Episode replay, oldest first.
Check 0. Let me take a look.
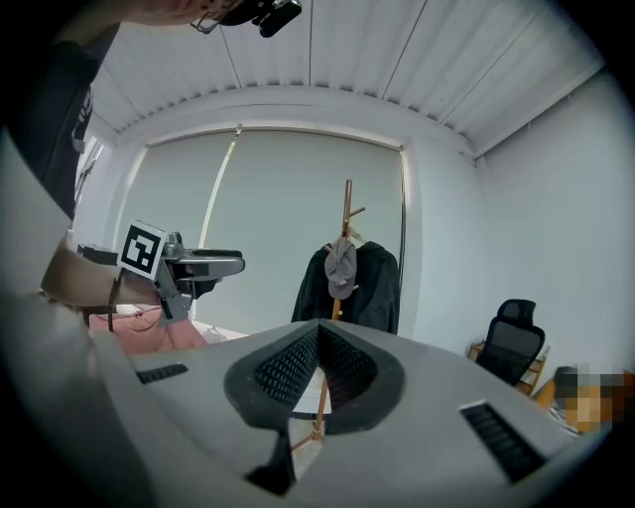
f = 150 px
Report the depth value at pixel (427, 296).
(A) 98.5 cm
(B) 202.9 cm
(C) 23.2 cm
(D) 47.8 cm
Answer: (A)
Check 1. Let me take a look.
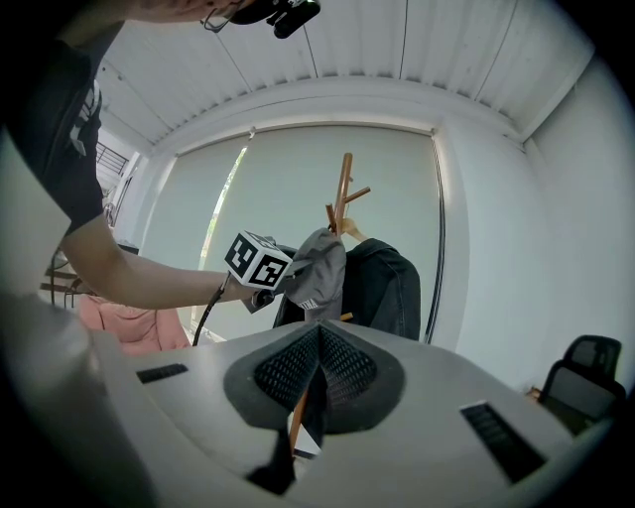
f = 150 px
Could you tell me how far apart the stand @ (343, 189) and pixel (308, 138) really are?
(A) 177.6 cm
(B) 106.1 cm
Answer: (B)
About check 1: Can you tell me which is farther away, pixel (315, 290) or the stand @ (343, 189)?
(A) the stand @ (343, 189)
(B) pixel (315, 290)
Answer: (A)
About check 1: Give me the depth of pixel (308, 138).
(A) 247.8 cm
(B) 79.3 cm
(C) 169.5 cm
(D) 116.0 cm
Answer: (D)
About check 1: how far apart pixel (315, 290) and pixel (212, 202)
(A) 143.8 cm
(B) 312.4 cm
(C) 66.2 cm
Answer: (A)
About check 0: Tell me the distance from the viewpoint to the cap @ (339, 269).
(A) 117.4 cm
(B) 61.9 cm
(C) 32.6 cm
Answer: (B)
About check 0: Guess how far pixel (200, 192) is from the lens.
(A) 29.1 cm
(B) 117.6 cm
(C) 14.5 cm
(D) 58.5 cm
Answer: (B)
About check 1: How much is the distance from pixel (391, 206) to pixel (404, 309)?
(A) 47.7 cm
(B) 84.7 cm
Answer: (B)
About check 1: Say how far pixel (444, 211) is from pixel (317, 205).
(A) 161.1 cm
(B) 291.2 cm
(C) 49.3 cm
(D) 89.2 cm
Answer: (D)
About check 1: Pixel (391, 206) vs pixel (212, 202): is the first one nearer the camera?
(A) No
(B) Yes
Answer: (B)
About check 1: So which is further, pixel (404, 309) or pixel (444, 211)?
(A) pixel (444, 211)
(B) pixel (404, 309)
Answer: (A)
